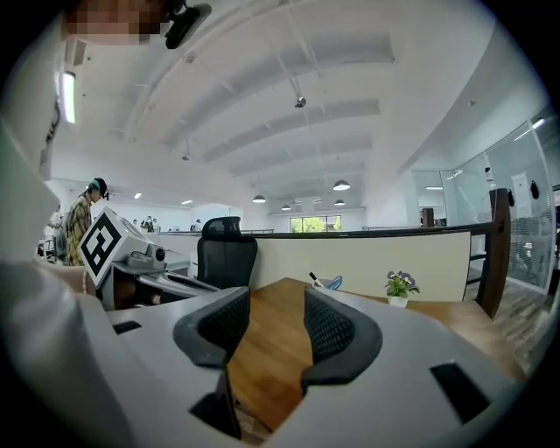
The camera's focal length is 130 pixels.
1. How far from point 240,156 is point 307,209? Use feet. Number only.
11.7
2. Work out how much farther point 212,147 lies from the camera than point 358,108 does. Use feet. Number only.
4.3
3. how far point 218,168 from point 178,169
Use feet. Number only.
4.8
4. Which sits in front relative to the camera, point 240,156 or point 218,168?
point 240,156
5. Depth check: which is nearer the camera, point 271,275 or point 178,169?
point 271,275
6. Find the distance between point 307,209 and the camera. Use feet. Number only.
19.2
